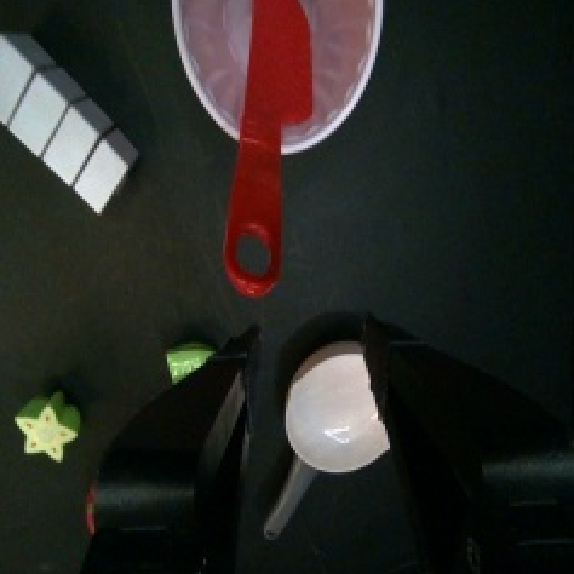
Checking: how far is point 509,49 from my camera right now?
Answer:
About 34.2cm from the camera.
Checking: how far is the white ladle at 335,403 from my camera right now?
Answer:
About 42.0cm from the camera.
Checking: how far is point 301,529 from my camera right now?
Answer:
About 47.6cm from the camera.
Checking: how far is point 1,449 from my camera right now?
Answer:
About 40.6cm from the camera.
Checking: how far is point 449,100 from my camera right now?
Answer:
About 35.0cm from the camera.
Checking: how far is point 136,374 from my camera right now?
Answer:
About 39.7cm from the camera.
